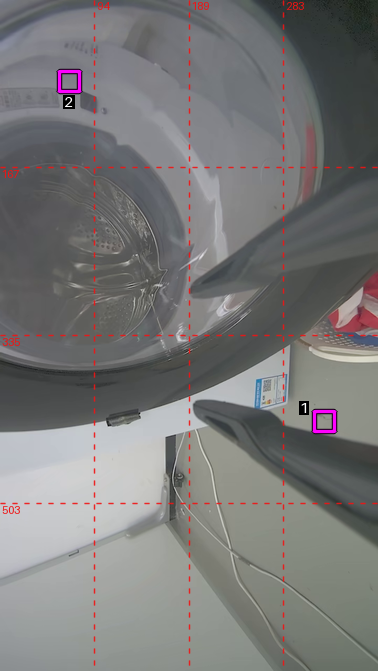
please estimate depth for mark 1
57.2 cm
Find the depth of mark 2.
32.6 cm
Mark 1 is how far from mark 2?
75.2 cm
